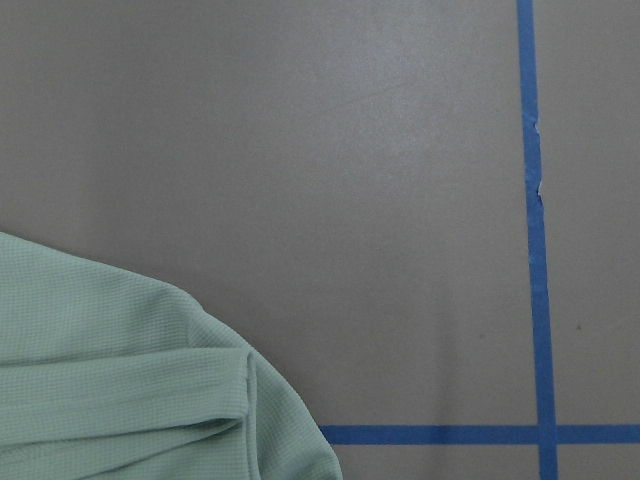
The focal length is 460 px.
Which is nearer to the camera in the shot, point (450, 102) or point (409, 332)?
point (409, 332)

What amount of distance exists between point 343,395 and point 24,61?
26.9cm

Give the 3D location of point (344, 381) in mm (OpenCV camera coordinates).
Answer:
(13, 78, 251)

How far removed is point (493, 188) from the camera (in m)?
0.271

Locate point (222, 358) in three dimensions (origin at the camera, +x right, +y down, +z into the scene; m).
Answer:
(-0.052, 0.063, 0.244)

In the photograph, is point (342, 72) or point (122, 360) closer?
point (122, 360)

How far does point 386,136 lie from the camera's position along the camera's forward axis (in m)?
0.274

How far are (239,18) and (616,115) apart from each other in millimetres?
237

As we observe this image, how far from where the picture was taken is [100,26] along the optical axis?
0.919ft

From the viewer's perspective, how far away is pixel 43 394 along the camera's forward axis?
0.797 feet

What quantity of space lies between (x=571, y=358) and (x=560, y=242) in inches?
2.57

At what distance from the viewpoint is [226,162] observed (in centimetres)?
26.9

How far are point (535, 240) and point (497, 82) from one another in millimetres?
99

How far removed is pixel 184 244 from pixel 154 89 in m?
0.096

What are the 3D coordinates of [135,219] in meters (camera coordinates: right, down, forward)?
(-0.105, -0.011, 0.262)

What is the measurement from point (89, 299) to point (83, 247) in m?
0.030

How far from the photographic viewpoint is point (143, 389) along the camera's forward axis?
0.801 feet

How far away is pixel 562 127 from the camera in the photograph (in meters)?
0.278

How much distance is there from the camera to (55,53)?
27.6 cm

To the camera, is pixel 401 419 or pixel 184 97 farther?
pixel 184 97

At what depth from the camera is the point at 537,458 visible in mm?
248
